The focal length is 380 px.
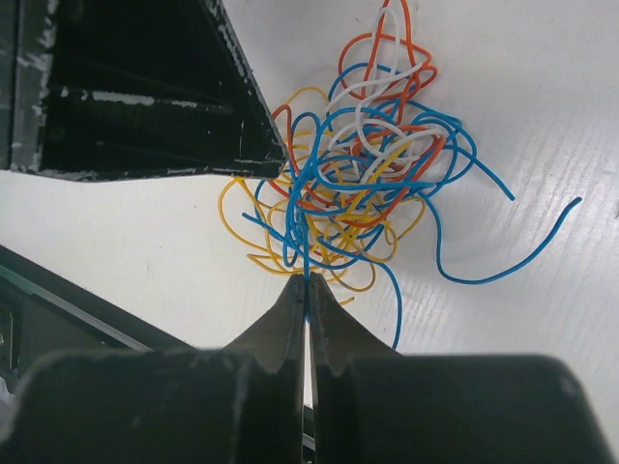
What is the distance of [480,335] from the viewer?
196 mm

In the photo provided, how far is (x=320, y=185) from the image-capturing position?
0.196 meters

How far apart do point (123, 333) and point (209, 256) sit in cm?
11.1

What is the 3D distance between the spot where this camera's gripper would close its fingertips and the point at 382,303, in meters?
0.077

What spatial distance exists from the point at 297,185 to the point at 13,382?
36.0 cm

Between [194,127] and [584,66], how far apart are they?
165mm

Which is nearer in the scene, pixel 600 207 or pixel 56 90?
pixel 56 90

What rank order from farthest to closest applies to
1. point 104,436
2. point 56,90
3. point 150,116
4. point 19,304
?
point 19,304 → point 150,116 → point 56,90 → point 104,436

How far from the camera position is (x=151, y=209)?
0.262 m

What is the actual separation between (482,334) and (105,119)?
0.626 ft

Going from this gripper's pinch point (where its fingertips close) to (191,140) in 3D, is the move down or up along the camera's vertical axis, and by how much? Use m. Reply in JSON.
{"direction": "up", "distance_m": 0.049}

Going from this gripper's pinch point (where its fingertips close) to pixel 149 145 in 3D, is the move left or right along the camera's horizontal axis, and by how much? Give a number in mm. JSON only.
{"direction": "left", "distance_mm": 46}

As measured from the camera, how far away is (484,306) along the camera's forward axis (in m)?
0.192

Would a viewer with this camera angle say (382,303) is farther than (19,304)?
No

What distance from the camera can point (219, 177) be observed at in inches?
9.40

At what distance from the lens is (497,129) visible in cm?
17.7

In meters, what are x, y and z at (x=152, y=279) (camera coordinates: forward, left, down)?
(0.273, 0.116, 0.030)

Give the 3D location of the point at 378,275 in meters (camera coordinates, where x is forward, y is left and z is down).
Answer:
(0.209, -0.037, 0.020)

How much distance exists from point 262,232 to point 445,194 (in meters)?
0.108

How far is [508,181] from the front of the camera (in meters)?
0.179

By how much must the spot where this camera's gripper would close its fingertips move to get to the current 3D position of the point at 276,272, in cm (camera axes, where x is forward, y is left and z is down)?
(8.1, 2.0, 0.3)

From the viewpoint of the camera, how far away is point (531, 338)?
187mm

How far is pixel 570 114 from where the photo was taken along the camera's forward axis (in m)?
0.166

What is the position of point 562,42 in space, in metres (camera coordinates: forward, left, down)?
(0.163, -0.109, -0.086)

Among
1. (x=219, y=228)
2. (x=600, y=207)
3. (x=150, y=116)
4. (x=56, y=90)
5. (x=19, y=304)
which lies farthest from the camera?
(x=19, y=304)

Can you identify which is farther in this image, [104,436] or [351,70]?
[351,70]

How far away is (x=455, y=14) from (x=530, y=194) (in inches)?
3.62
